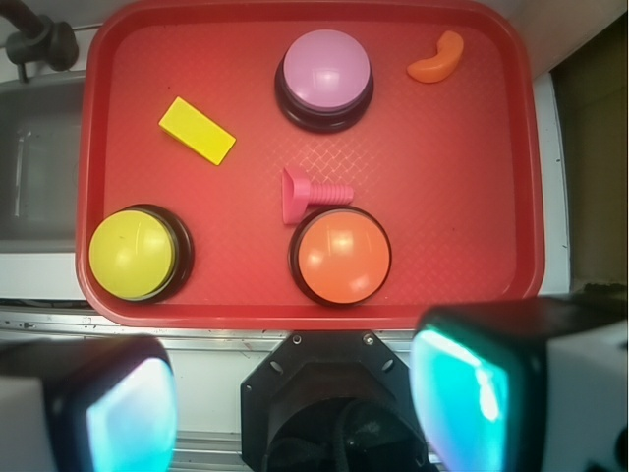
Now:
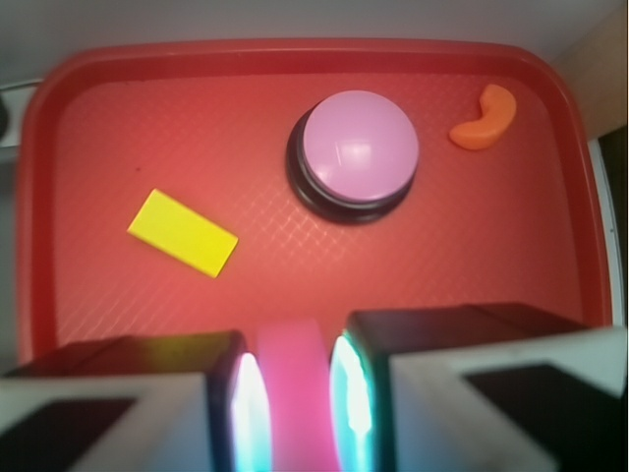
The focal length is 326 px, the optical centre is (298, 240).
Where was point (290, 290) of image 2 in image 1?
[270, 178]
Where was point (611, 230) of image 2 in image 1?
[558, 160]
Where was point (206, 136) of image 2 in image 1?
[219, 65]
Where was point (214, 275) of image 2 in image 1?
[217, 163]
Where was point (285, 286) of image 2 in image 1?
[267, 175]
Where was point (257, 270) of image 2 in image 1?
[248, 163]
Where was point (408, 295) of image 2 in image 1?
[361, 190]
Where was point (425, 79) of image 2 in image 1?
[392, 26]
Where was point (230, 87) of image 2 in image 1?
[238, 29]
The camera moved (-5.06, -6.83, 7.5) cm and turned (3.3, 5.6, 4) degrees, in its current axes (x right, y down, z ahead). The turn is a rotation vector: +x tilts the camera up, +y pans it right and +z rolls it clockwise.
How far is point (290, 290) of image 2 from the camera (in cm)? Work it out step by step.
In image 1: (270, 178)
Lens distortion: small
Without the rotation = (270, 178) rotated by (-3.3, -5.6, -4) degrees = (234, 200)
Disparity in y = 200 - 290 = -90 px
Pixels from centre = 200 - 240 = -40 px
Depth = (focal length * move down - pixels from centre * move ahead) / disparity = (326 * (-6.83) - (-40) * 7.5) / (-90) = (-2226.58 - (-300)) / (-90) = -1926.58 / (-90) = 21.4 cm
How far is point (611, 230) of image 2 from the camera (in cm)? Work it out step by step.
In image 1: (558, 160)
Lens distortion: too large to triangulate
Estimated depth: about 25.1 cm
